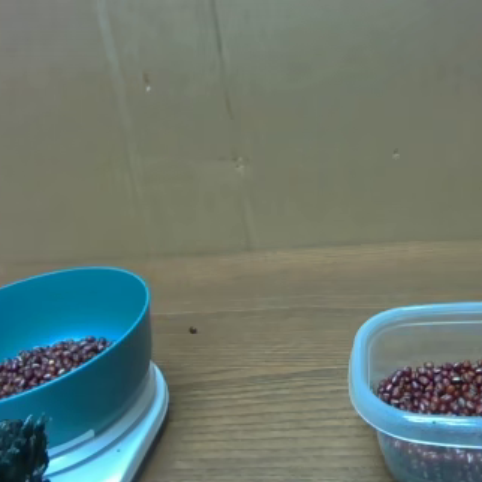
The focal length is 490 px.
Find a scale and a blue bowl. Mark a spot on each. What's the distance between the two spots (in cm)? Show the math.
Scale: at (98, 461), depth ≈ 31.4 cm
Blue bowl: at (71, 304), depth ≈ 40.2 cm
Offset in the image plane ≈ 11.1 cm
Depth offset = 40.2 − 31.4 = 8.8 cm
Total distance = √(offset in the image plane² + depth offset²) = √(11.1² + 8.8²) = 14.2 cm
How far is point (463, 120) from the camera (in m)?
0.547
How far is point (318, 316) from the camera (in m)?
0.483
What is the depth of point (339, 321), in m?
0.469
